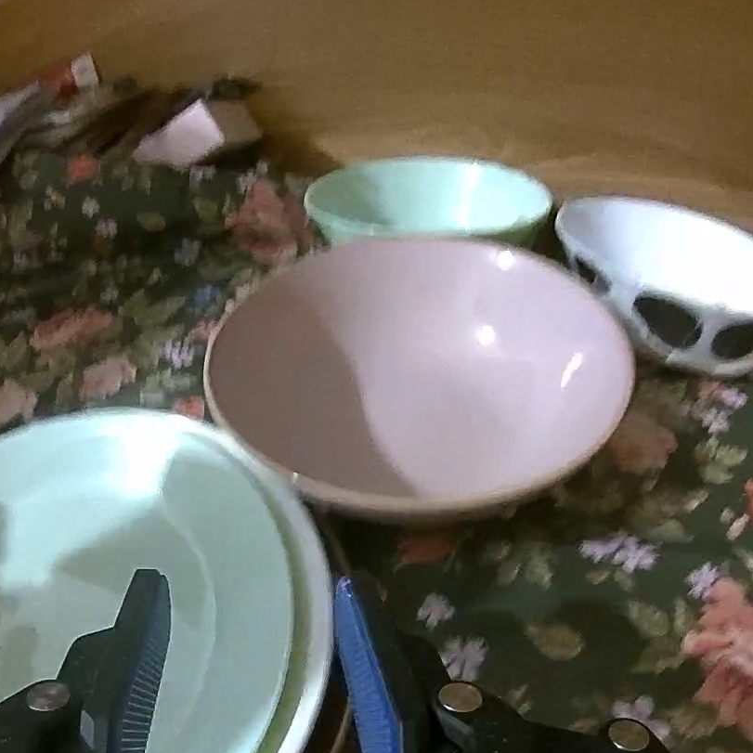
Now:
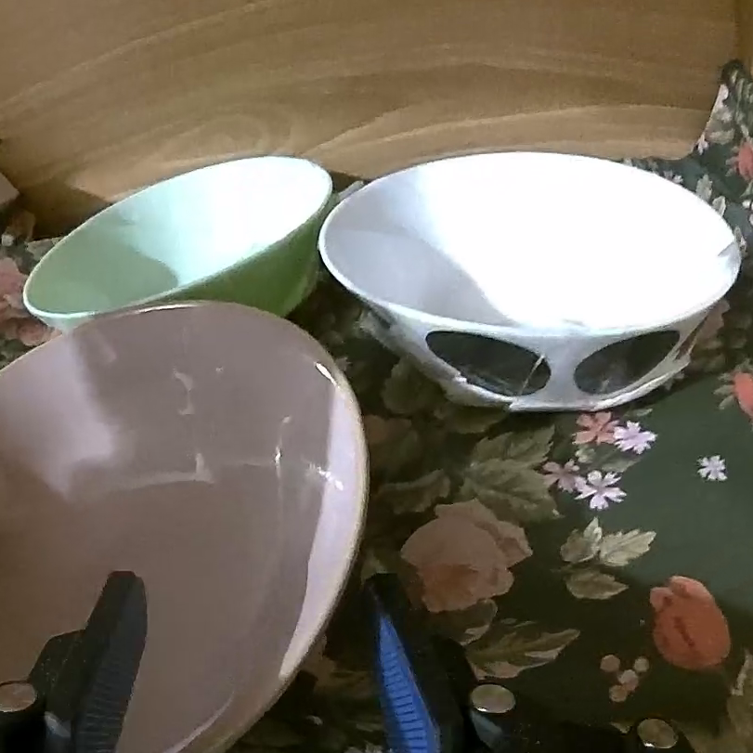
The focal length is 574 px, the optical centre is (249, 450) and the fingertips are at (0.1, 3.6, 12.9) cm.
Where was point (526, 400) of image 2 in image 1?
[680, 354]
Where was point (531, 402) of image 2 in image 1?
[682, 356]
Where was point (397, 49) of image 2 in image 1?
[597, 111]
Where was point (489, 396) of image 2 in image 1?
[656, 350]
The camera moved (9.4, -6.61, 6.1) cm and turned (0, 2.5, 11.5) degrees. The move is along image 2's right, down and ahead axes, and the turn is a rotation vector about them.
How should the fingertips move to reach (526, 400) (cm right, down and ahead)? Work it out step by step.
In image 1: (680, 354)
Lens distortion: too large to triangulate
Estimated depth: about 15.1 cm
Right of the camera: about 8.0 cm
Down from the camera: about -1.4 cm
From the fingertips = (right, down, depth) - fingertips = (8.0, -1.4, 15.1) - (0.1, 3.6, 12.9) = (7.9, -5.0, 2.2) cm
Between the fingers? no
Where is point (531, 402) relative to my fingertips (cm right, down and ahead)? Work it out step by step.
In image 1: (682, 356)
Lens distortion: too large to triangulate
Estimated depth: about 15.1 cm
Right of the camera: about 8.1 cm
Down from the camera: about -1.4 cm
From the fingertips = (right, down, depth) - fingertips = (8.1, -1.4, 15.1) - (0.1, 3.6, 12.9) = (8.0, -5.0, 2.2) cm
Between the fingers? no
